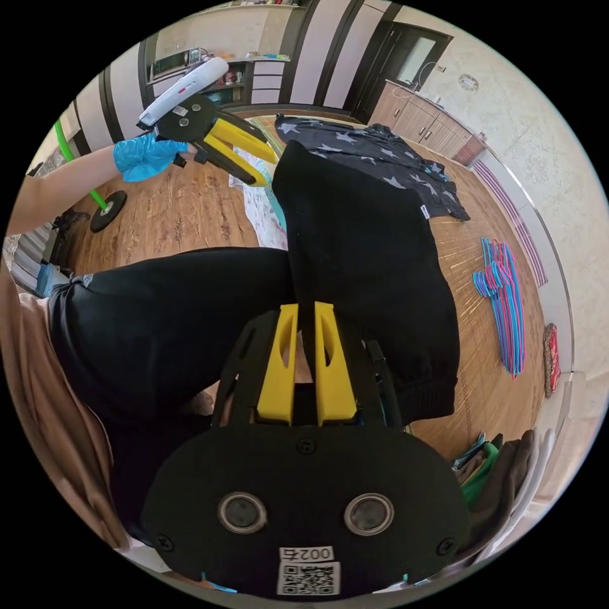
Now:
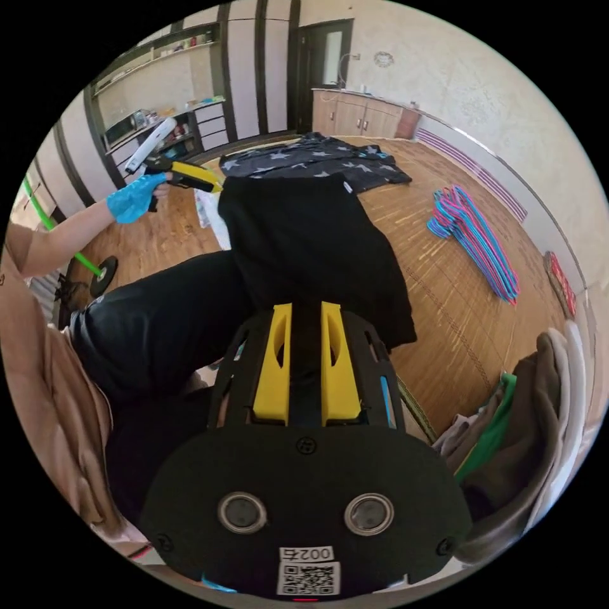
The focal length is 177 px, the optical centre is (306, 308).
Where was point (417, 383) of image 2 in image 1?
[425, 435]
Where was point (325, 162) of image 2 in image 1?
[394, 166]
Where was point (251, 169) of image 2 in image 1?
[314, 142]
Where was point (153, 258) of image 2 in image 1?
[166, 203]
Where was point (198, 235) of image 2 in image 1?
[220, 191]
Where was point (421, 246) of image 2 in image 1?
[464, 301]
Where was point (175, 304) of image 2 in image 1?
[204, 323]
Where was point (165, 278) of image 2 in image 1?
[192, 276]
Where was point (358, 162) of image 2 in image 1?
[424, 178]
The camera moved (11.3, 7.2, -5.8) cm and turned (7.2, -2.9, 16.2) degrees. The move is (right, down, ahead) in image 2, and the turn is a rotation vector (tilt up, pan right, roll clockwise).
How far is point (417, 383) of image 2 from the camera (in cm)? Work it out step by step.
In image 1: (425, 435)
Lens distortion: too large to triangulate
Depth ≈ 26.4 cm
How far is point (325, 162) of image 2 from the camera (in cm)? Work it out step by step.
In image 1: (394, 166)
Lens distortion: too large to triangulate
Depth ≈ 56.5 cm
